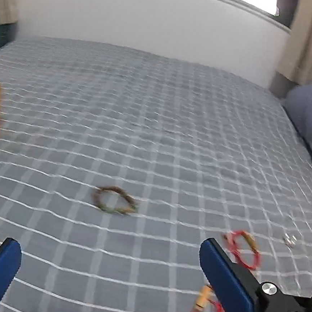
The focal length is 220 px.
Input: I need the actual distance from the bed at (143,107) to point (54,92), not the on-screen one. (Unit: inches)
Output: 10.8
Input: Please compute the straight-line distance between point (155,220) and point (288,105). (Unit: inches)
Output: 37.3
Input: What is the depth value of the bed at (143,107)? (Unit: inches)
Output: 24.9
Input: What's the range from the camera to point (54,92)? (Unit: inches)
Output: 23.8
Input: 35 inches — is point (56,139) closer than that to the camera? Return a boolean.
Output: True
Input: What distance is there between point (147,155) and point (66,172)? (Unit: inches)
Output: 6.7
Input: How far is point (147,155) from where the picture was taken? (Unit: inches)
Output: 17.8
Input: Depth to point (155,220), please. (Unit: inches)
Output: 12.5
